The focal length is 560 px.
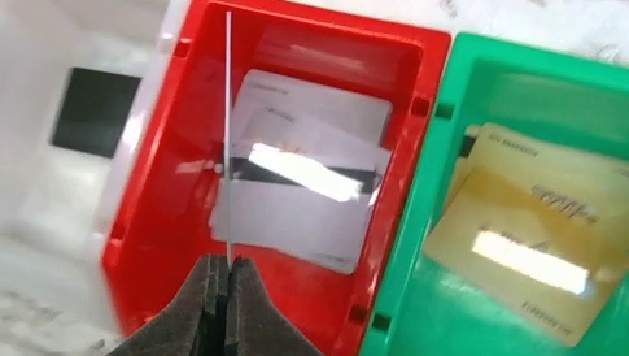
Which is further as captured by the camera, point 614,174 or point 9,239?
point 9,239

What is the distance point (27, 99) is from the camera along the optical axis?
32.3cm

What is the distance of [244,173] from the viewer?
321 mm

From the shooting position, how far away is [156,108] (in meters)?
0.256

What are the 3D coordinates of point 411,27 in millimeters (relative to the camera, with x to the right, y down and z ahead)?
(41, -64, 248)

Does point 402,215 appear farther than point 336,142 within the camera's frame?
No

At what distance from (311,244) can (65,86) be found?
19.1 centimetres

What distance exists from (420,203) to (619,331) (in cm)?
12.2

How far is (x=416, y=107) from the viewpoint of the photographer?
241 mm

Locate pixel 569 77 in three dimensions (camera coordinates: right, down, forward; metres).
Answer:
(0.099, -0.039, 0.233)

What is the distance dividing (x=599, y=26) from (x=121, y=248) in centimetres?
27.0

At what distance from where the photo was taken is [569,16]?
1.043 ft

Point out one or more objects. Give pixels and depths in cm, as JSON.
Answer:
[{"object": "red bin", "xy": [152, 195], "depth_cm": 25.8}]

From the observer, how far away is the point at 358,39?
0.838 feet

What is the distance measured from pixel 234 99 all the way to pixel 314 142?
2.05 inches

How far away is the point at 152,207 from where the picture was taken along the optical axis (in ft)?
0.854

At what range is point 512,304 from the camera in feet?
0.947

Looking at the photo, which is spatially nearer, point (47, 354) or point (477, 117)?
point (477, 117)
